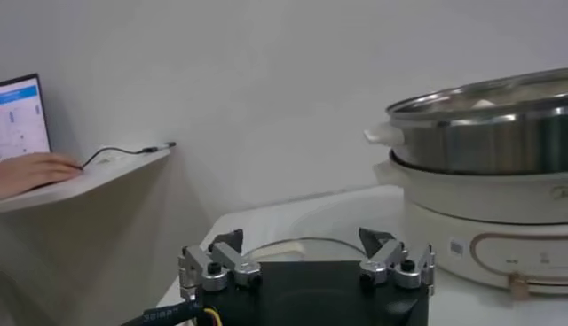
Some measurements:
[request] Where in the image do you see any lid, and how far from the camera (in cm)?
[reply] (293, 248), 53 cm
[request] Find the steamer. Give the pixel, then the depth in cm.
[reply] (479, 143), 30 cm
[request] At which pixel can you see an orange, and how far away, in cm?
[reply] I'd need a view that shows the orange, and this one doesn't.
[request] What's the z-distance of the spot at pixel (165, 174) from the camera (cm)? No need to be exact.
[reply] 81 cm
